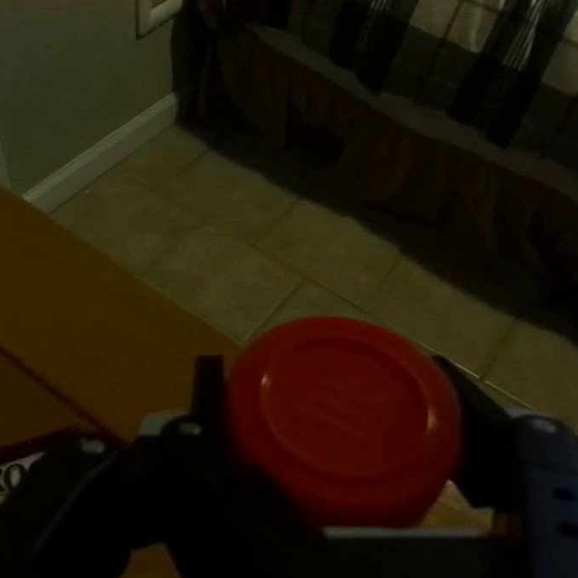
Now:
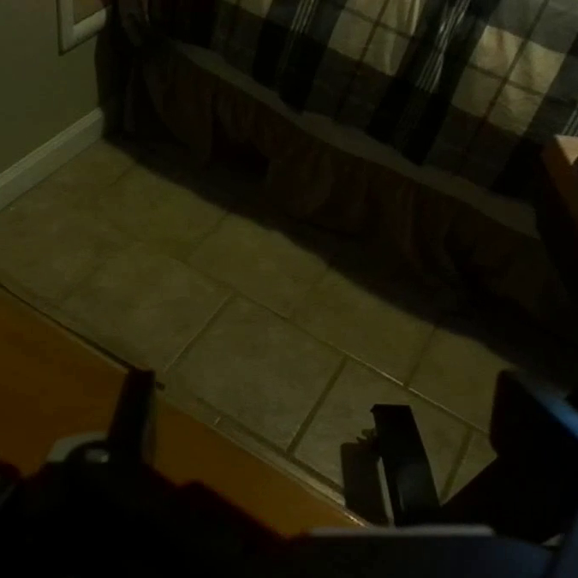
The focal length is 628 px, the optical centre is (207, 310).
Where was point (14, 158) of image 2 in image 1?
[91, 142]
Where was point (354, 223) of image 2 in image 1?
[431, 209]
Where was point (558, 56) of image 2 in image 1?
out of view
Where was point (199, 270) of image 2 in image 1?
[269, 254]
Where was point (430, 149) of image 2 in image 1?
[516, 131]
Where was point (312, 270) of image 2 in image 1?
[386, 257]
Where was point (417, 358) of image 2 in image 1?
[495, 350]
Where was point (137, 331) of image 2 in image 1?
[206, 314]
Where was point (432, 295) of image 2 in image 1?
[514, 286]
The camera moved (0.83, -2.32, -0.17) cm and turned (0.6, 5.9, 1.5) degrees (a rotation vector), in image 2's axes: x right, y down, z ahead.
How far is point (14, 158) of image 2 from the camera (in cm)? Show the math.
Match in image 1: (91, 142)
Lens distortion: small
Without the rotation = (91, 142) rotated by (-0.6, -5.9, -1.5) degrees = (19, 149)
Shift in y = 149 - 158 = -9 px, too small to triangulate
Depth ≈ 157.3 cm
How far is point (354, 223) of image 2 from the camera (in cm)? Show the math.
Match in image 1: (431, 209)
Lens distortion: small
Without the rotation = (431, 209) rotated by (-0.6, -5.9, -1.5) degrees = (358, 214)
Shift in y = 214 - 223 = -9 px, too small to triangulate
Depth ≈ 166.9 cm
